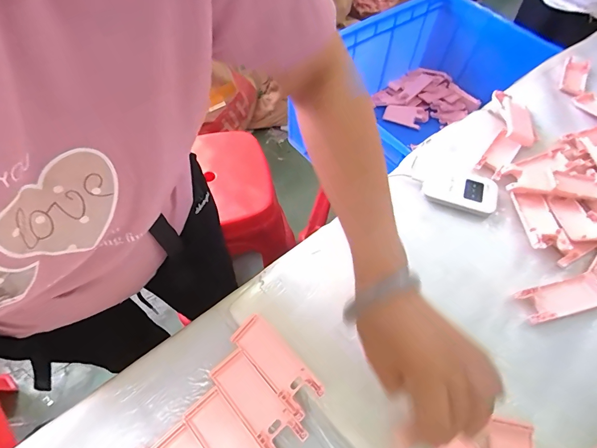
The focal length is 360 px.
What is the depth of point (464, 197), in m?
0.478
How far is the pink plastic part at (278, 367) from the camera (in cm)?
35.6
